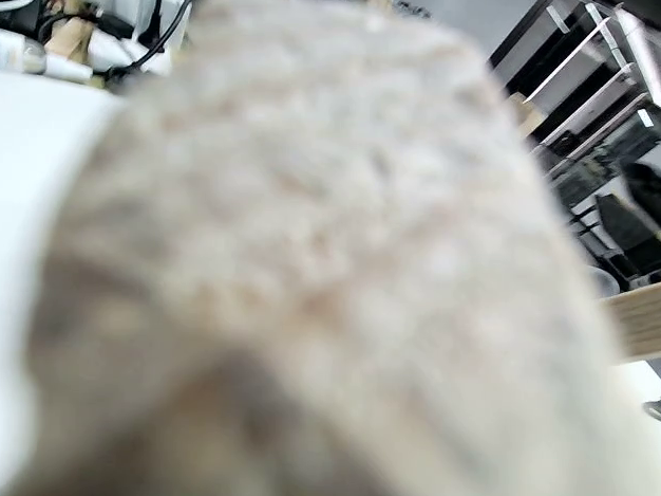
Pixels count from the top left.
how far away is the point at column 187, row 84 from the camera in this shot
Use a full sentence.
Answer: The picture puts the point at column 187, row 84 at a depth of 67 mm.
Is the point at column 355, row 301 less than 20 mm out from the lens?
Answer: no
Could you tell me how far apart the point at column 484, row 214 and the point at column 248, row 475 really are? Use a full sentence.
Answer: The point at column 484, row 214 and the point at column 248, row 475 are 57 mm apart.
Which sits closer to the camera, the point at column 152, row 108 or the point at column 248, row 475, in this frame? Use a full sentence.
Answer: Looking at the point at column 152, row 108 and the point at column 248, row 475, the camera sits closer to the point at column 248, row 475.
